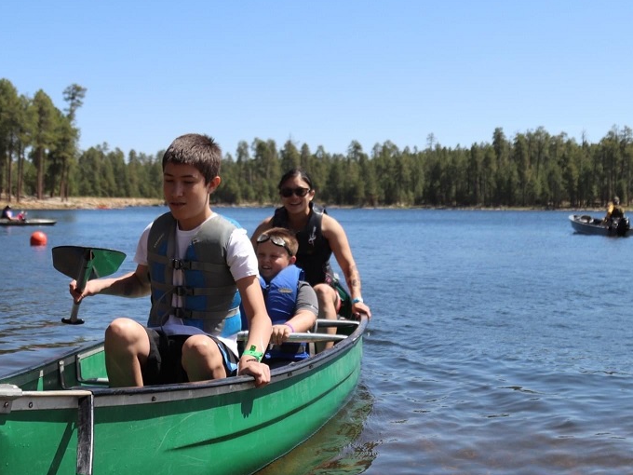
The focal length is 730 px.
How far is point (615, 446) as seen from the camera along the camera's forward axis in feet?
22.8

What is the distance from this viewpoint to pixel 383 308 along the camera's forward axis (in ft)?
54.2

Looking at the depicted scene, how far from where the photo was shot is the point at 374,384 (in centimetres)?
946

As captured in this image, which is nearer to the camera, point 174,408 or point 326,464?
point 174,408

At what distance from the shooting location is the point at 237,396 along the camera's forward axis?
16.0ft

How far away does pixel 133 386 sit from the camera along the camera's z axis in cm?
450

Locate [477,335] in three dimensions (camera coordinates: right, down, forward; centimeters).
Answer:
(283, 173, 1306)

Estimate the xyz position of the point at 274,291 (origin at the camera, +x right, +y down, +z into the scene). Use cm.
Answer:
(-39, 49, 673)

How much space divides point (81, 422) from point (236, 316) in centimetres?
146

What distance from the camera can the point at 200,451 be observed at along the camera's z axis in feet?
15.7

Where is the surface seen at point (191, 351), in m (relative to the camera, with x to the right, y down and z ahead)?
(-0.79, 0.72, 4.60)

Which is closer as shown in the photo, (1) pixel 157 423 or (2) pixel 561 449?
(1) pixel 157 423

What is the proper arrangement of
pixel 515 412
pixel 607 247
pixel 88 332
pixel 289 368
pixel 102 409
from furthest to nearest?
pixel 607 247
pixel 88 332
pixel 515 412
pixel 289 368
pixel 102 409

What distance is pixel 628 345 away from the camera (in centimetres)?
1220

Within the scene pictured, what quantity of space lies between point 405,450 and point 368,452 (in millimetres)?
349

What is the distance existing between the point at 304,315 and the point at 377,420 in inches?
74.4

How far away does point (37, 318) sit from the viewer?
14.0m

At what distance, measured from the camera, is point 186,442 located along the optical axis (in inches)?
181

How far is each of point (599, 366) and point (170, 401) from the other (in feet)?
26.0

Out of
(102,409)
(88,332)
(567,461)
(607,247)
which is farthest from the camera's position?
(607,247)

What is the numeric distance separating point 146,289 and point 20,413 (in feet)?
5.83

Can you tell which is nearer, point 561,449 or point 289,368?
point 289,368

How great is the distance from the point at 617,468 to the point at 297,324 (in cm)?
297
